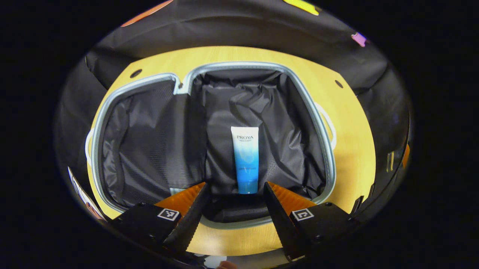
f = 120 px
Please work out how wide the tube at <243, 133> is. 1.4 inches
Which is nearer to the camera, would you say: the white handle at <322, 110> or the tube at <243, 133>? the tube
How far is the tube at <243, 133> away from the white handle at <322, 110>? 10.7 inches
